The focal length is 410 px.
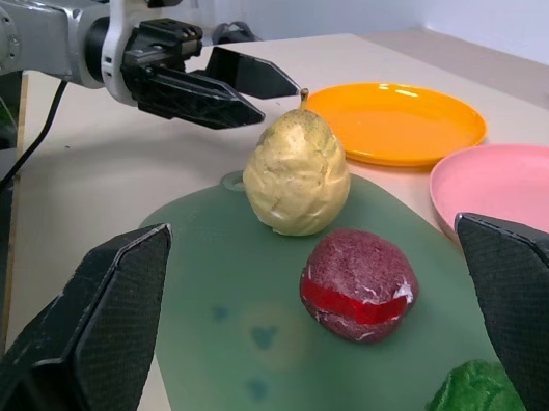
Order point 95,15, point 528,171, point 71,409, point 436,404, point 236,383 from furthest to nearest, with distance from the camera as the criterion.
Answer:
point 528,171, point 95,15, point 236,383, point 436,404, point 71,409

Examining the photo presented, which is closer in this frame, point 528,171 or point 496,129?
point 528,171

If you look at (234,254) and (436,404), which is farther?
(234,254)

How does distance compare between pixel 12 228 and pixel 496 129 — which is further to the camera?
pixel 496 129

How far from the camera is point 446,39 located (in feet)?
2.69

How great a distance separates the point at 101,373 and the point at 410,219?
28.5cm

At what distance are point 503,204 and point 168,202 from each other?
0.27 meters

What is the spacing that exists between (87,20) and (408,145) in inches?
12.06

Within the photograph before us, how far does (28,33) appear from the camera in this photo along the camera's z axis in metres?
0.28

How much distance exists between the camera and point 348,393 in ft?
0.65

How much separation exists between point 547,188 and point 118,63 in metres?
0.35

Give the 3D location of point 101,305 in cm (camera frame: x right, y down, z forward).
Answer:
(-2.7, 1.6, 6.4)

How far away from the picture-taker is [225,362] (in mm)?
214

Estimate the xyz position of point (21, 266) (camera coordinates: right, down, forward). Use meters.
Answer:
(-0.170, 0.041, 0.273)

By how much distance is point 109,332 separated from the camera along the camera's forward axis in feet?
0.22

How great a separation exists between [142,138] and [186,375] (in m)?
0.29

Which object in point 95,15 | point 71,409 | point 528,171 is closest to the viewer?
point 71,409

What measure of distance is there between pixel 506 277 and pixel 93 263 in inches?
3.09

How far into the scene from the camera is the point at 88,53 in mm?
280

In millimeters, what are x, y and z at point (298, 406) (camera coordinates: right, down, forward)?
(11, 96, 194)

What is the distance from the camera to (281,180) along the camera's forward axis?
0.860 feet

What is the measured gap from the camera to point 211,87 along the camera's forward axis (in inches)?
9.90

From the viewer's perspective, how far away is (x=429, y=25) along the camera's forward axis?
0.86 m
